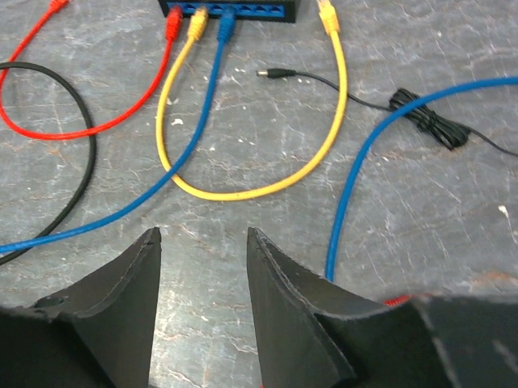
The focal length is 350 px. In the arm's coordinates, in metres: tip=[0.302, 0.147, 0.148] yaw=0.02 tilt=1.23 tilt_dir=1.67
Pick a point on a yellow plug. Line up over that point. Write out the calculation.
Yellow plug: at (331, 26)
Going straight down, the gripper lands at: (247, 272)
Error right in the image ~ 0.086 m
Error up in the image ~ 0.210 m
Image right, in the arm's axes = (cos(yaw), sin(yaw)) = (cos(0.02), sin(0.02)) = (1.000, 0.020)
Image up, in the arm's axes = (-sin(yaw), cos(yaw)) = (-0.020, 1.000)
Move = error right * image right + error up * image up = 0.086 * (1.000, 0.020) + 0.210 * (-0.020, 1.000) = (0.082, 0.212) m
Goal = tip + move = (0.302, 0.147) + (0.082, 0.212) = (0.384, 0.359) m
Distance to move = sqrt(0.082**2 + 0.212**2) = 0.227 m
Lined up before the move (within 0.02 m)? 0.227 >= 0.02, so no
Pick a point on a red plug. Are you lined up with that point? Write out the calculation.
Red plug: at (174, 20)
Going straight down, the gripper lands at: (247, 272)
Error right in the image ~ -0.061 m
Error up in the image ~ 0.249 m
Image right, in the arm's axes = (cos(yaw), sin(yaw)) = (cos(0.02), sin(0.02)) = (1.000, 0.020)
Image up, in the arm's axes = (-sin(yaw), cos(yaw)) = (-0.020, 1.000)
Move = error right * image right + error up * image up = -0.061 * (1.000, 0.020) + 0.249 * (-0.020, 1.000) = (-0.066, 0.248) m
Goal = tip + move = (0.302, 0.147) + (-0.066, 0.248) = (0.236, 0.395) m
Distance to move = sqrt((-0.066)**2 + 0.248**2) = 0.257 m
Lined up (within 0.02 m)? 0.257 >= 0.02, so no
